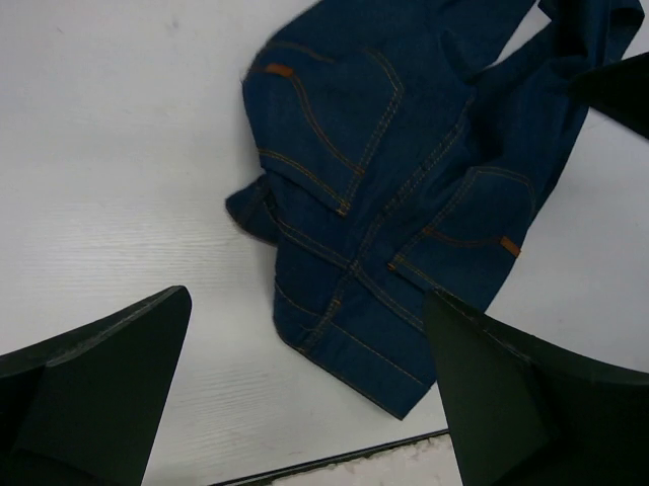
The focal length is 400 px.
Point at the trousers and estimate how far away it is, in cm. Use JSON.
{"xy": [385, 182], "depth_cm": 37.3}
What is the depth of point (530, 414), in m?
0.073
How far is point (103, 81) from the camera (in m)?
0.351
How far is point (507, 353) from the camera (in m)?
0.083
